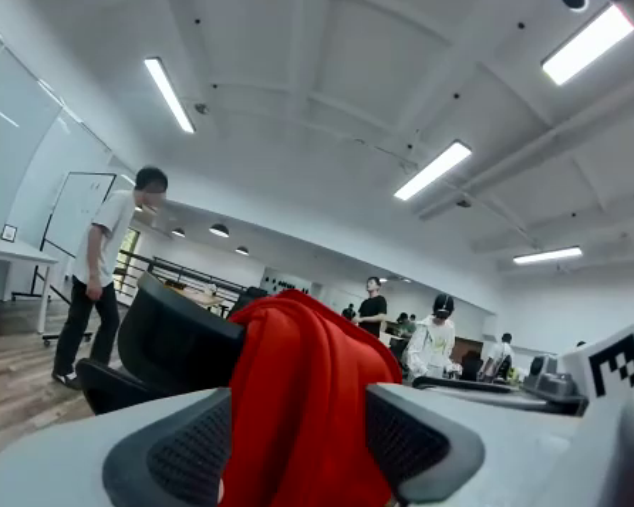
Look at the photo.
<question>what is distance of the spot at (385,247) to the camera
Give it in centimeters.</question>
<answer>Approximately 424.8 centimeters.</answer>
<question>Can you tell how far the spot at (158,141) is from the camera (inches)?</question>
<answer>Approximately 139.5 inches.</answer>
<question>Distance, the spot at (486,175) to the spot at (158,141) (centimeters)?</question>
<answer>Approximately 578.7 centimeters.</answer>
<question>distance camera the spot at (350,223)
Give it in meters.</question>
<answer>Approximately 4.195 meters.</answer>
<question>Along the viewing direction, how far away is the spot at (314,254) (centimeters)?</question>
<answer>Approximately 557.7 centimeters.</answer>
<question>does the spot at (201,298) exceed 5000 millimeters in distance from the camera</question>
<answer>No.</answer>
